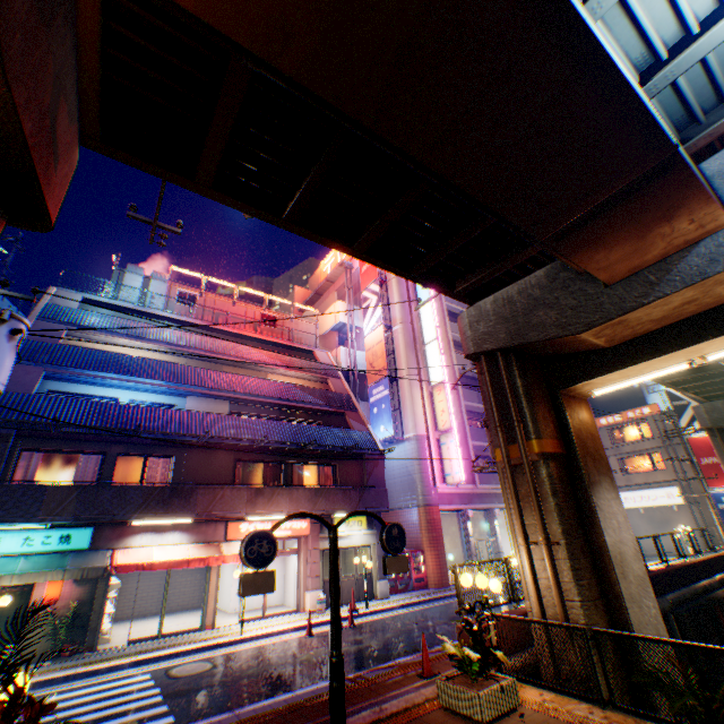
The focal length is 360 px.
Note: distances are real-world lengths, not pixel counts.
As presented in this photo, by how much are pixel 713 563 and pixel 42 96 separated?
28860 mm

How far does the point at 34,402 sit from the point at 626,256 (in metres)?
19.3

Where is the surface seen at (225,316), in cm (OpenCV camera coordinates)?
(-1011, -340, 2684)

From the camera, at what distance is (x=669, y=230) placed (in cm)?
654

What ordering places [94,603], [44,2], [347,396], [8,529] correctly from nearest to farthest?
[44,2], [8,529], [94,603], [347,396]

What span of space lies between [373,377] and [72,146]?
24001 millimetres

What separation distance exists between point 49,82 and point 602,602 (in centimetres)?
1273

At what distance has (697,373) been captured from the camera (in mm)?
17766

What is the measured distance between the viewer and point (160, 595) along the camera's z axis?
18781 mm

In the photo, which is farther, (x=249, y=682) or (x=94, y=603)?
(x=94, y=603)

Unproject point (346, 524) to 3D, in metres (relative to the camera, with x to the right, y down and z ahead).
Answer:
(-0.81, 8.64, 19.27)

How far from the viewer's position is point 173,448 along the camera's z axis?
16391mm

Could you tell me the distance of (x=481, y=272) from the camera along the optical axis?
9.88m

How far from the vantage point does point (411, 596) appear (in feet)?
61.9

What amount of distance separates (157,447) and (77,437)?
292cm

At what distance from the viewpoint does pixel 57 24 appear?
3902 mm

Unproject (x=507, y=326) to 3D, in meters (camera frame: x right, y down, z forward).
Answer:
(3.94, -0.97, 9.81)

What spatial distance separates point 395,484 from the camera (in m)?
25.4

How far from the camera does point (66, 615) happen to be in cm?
1285

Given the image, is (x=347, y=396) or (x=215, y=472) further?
(x=347, y=396)

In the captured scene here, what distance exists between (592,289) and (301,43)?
7.47 metres

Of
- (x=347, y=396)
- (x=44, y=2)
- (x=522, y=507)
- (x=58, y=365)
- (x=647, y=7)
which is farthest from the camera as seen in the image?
(x=347, y=396)

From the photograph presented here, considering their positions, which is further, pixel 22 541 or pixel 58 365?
pixel 58 365
